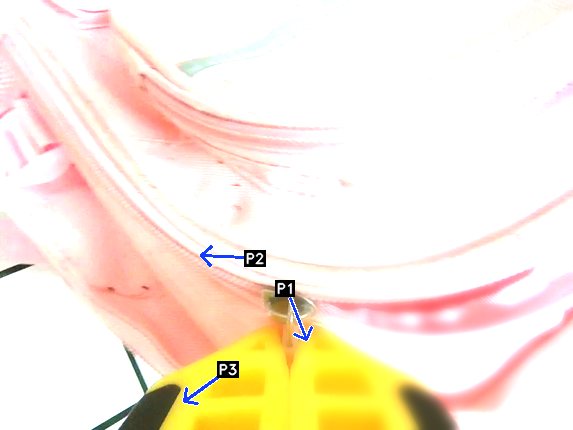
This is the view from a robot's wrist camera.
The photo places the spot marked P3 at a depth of 5.9 cm.
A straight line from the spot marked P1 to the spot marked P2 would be 3.4 cm long.
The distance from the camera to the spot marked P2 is 9.1 cm.
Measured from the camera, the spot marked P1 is 8.3 cm away.
